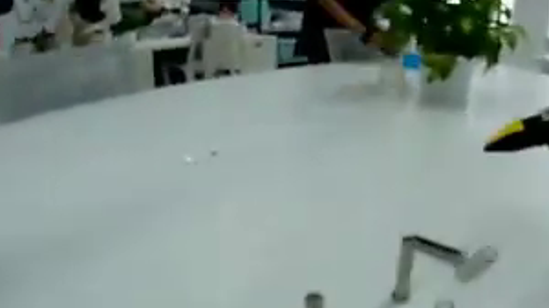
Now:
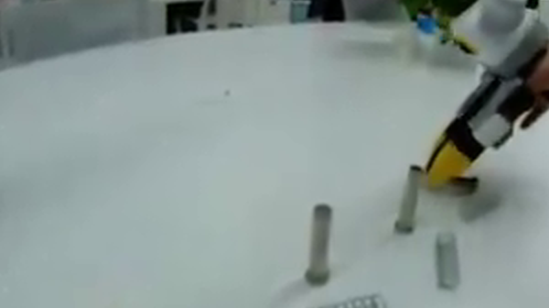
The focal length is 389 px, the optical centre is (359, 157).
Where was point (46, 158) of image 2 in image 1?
[36, 233]
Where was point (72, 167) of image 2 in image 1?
[62, 243]
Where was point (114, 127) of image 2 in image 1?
[102, 197]
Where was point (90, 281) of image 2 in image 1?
out of view
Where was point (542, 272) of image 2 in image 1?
out of view
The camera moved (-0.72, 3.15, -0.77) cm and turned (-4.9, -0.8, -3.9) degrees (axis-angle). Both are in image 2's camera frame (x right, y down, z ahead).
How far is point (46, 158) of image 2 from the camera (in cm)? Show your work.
Match in image 1: (36, 233)
Lens distortion: too large to triangulate
Depth ≈ 34.5 cm
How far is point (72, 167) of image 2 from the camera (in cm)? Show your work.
Match in image 1: (62, 243)
Lens distortion: too large to triangulate
Depth ≈ 33.8 cm
